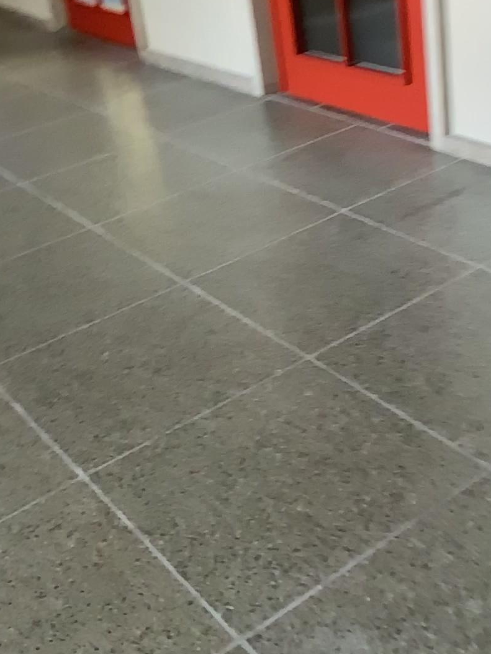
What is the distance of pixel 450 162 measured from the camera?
3.74 m

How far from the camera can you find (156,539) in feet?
7.23

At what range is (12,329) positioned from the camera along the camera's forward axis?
3.11 metres

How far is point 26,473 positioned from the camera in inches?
97.5

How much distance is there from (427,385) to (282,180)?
1.53 metres

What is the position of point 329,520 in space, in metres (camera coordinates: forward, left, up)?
(2.17, -0.18, -0.42)

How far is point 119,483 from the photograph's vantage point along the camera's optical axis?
2.38 m

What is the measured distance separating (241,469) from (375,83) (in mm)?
2343

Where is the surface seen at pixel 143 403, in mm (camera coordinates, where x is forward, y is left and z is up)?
(2652, 269, -201)

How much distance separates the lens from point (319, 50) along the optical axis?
14.5 ft

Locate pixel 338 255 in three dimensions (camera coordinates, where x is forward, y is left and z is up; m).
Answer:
(3.20, -0.30, 0.23)

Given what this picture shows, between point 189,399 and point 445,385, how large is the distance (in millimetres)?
669

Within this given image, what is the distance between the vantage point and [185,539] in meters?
2.19

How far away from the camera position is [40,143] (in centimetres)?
462

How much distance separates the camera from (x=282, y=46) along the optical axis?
15.2 ft
